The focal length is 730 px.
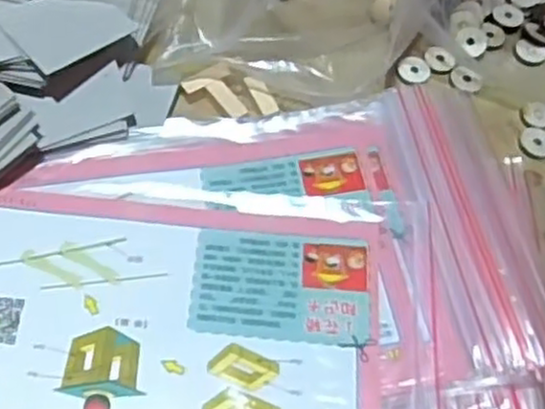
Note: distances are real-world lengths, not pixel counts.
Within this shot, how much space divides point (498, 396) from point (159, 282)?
16.8 cm

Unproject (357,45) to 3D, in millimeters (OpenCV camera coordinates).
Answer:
(53, -99, 456)

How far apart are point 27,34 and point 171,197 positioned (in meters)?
0.120

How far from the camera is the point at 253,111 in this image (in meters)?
0.422

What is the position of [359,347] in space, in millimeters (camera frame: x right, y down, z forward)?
(41, 68, 358)

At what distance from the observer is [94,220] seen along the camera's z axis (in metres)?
0.380

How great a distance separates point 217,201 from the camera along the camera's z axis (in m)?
0.390

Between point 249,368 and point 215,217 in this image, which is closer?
point 249,368

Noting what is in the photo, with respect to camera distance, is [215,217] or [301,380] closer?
[301,380]

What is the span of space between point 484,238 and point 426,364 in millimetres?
70

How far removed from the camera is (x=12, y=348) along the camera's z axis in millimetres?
344

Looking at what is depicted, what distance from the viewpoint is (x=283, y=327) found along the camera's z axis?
0.361 m

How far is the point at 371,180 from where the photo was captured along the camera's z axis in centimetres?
39.9

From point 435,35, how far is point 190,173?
17.6 centimetres

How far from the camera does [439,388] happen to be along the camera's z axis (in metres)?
0.346

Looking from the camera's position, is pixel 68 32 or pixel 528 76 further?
pixel 528 76

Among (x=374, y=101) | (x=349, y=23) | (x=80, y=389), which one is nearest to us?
(x=80, y=389)

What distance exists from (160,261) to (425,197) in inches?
5.54

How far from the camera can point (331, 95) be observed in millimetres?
428

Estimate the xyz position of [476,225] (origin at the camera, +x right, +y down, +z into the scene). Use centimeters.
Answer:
(10.2, 1.0, 37.9)

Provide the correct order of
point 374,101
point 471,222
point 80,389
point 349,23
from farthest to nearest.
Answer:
point 349,23
point 374,101
point 471,222
point 80,389

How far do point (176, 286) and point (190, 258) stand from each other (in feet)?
0.055

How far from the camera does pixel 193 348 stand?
0.352 m
